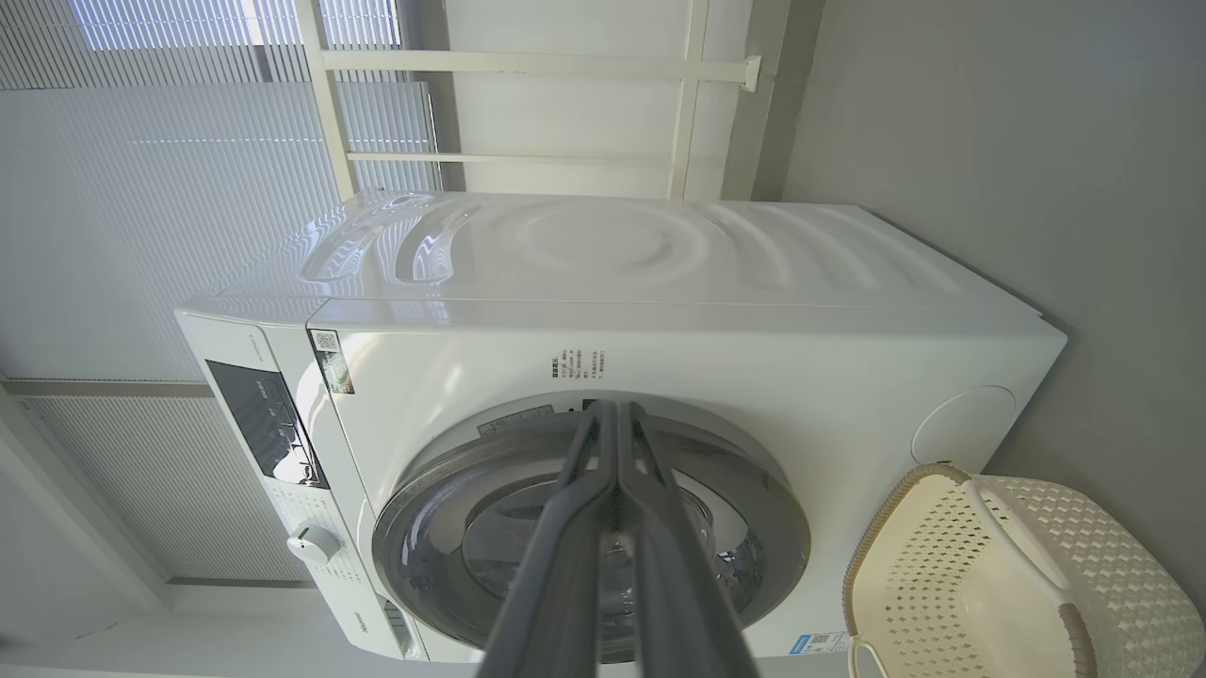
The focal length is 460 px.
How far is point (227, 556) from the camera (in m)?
1.582
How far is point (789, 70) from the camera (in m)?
0.843
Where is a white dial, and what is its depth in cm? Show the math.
Position in the image: (312, 542)
Edges: (293, 531), (331, 557)
Size in pixels = sqrt((331 - 293)^2 + (557 - 531)^2) = 46 px
Real size: about 5.1 cm
Distance = focal length * real size / size in pixels = 460 * 5.1 / 46 = 51.0 cm
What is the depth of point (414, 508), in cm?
41.2
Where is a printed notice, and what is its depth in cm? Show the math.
Position in the image: (579, 363)
Edges: (551, 363), (605, 365)
Size in pixels = sqrt((605 - 551)^2 + (365 - 363)^2) = 54 px
Real size: about 4.6 cm
Distance = focal length * real size / size in pixels = 460 * 4.6 / 54 = 39.2 cm
